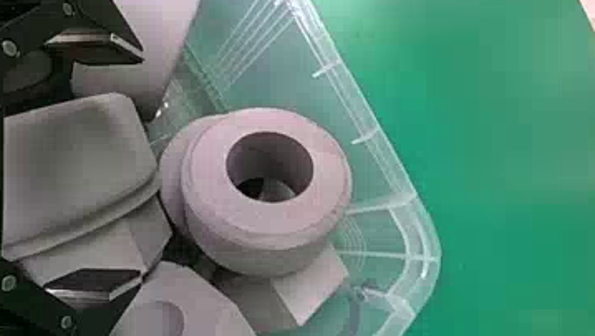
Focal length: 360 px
Let me know the depth of the spot at (120, 75). Use a full sentence.
The distance between the lens and the spot at (120, 75) is 201 mm.
Please give distance of the spot at (501, 124) from the spot at (120, 75). Use a full sentence.
In the real scene, the spot at (501, 124) and the spot at (120, 75) are separated by 543 mm, point to point.
Is it more than 1000 mm from the camera to the spot at (567, 105)? Return a boolean.
false
Given the spot at (575, 153) and the spot at (317, 78), return the one closer to the camera. Use a full sentence.
Between the spot at (575, 153) and the spot at (317, 78), the one more in the foreground is the spot at (317, 78).
Estimate how far the spot at (567, 105) lies from the spot at (531, 323) in the physical scene. Use a full sentence.
The spot at (531, 323) and the spot at (567, 105) are 423 mm apart.
